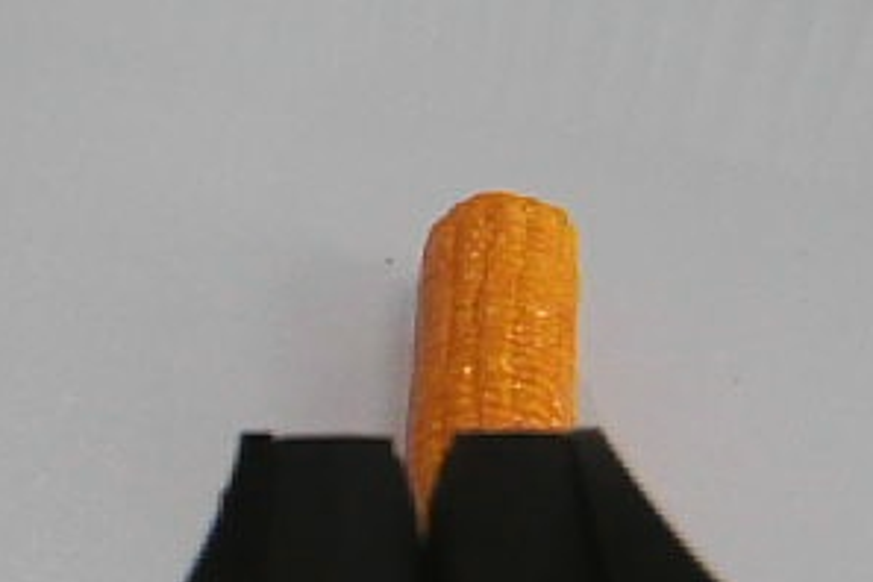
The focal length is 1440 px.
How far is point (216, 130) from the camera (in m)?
0.501
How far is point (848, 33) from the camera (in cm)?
65.9
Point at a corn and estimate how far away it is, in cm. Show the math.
Location: (498, 315)
Opposite edges: (417, 352), (575, 356)
Size in the image = √((575 − 417)² + (356 − 352)²) = 158 px
True size ≈ 3.9 cm
Distance from the camera = focal length × true size ÷ size in the image = 1440 × 3.9 ÷ 158 = 35.5 cm
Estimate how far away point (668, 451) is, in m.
0.387
